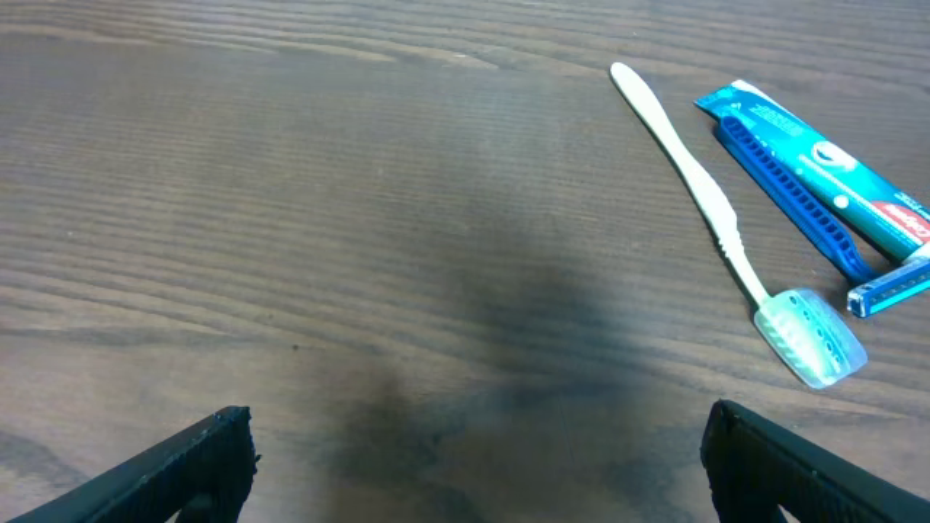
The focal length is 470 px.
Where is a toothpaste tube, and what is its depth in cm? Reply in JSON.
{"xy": [882, 212], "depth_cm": 20.1}
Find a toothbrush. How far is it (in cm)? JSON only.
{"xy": [802, 327], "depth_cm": 18.0}
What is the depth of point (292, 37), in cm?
29.6
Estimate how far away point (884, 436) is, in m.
0.172
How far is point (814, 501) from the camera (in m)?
0.065
